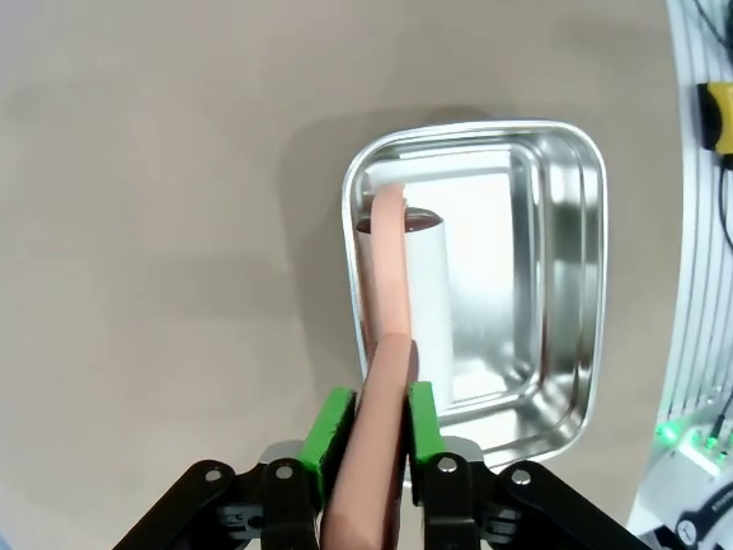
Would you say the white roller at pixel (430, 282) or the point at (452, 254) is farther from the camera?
point at (452, 254)

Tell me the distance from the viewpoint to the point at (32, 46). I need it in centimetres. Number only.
18.9

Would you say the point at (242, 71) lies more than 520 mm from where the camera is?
Nope.

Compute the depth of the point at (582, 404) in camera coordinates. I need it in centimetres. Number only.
23.6

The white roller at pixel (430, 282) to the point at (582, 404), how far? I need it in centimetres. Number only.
12.0

